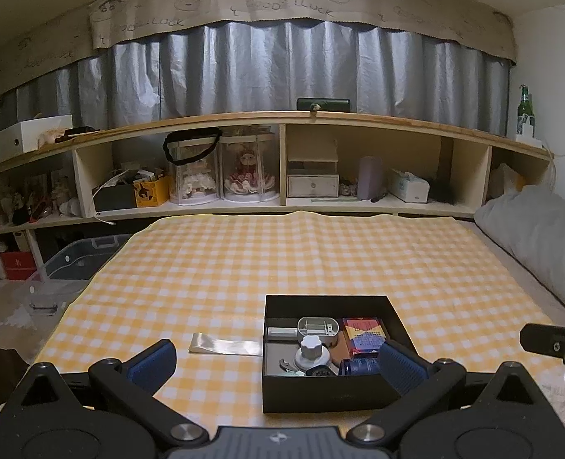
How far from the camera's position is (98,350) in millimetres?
398

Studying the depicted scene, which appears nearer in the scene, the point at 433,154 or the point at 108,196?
the point at 108,196

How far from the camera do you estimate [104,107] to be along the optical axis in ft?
3.533

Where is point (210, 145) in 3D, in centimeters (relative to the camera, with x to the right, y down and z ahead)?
(-22.7, -27.2, 94.7)

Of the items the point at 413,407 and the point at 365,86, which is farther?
the point at 365,86

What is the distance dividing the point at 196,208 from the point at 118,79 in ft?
2.264

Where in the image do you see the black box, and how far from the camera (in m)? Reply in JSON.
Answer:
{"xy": [320, 395], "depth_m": 0.311}

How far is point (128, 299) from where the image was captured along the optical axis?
52.0 centimetres

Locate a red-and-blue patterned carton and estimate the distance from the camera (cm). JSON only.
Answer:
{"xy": [363, 335], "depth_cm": 42.8}

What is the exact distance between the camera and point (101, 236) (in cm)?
94.4

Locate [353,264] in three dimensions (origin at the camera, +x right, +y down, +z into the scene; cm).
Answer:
(15.9, 7.7, 66.9)

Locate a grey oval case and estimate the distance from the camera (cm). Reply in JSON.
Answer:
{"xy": [317, 327], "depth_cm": 46.1}

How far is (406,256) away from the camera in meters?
0.699

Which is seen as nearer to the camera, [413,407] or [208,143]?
[413,407]

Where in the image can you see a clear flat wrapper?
(225, 345)

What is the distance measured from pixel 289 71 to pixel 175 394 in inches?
43.13

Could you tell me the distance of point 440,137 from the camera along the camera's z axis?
106.8 centimetres

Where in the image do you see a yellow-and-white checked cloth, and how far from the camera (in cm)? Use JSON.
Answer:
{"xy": [320, 259], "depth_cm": 68.7}

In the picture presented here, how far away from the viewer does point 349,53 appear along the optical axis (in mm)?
1029

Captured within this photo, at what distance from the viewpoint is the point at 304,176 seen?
0.990 meters

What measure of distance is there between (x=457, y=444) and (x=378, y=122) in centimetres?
88.5

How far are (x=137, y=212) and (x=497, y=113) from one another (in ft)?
5.009

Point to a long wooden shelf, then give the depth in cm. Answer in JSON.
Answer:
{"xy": [278, 118], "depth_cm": 82.3}
